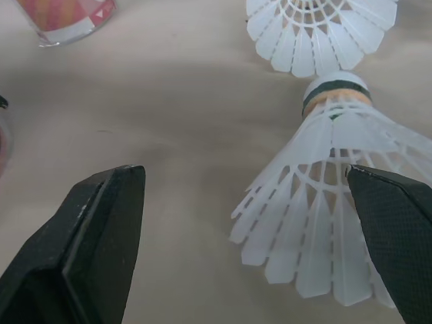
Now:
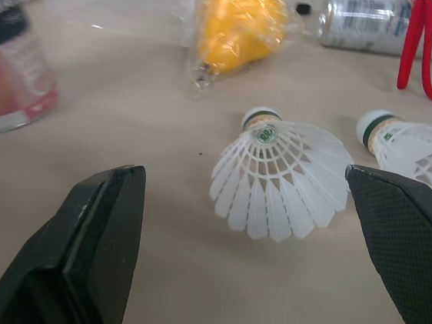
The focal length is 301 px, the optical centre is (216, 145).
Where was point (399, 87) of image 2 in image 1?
out of view
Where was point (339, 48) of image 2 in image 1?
out of view
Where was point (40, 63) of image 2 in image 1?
out of view
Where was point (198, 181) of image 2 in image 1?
[243, 40]
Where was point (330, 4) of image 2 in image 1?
out of view
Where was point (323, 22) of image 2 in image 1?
out of view
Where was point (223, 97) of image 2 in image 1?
out of view
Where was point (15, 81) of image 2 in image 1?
out of view
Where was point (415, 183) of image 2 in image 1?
on the gripper
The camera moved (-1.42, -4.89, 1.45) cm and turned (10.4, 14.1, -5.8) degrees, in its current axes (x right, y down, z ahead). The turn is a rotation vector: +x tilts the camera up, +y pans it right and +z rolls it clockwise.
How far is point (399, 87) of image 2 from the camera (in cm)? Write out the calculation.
In image 1: out of view, so can't triangulate
Estimated depth ≈ 24.4 cm
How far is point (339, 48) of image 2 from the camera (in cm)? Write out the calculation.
In image 1: out of view, so can't triangulate
Estimated depth ≈ 31.0 cm
